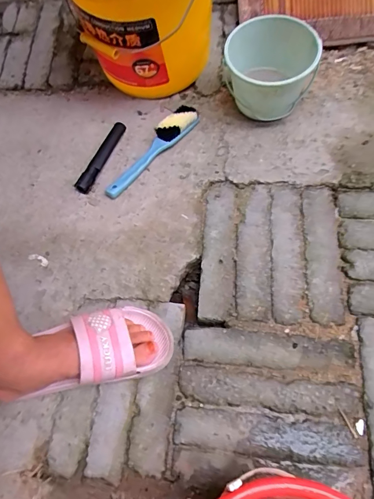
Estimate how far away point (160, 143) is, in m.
0.624
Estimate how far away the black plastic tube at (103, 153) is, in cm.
65.3
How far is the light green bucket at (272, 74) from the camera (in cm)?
64.0
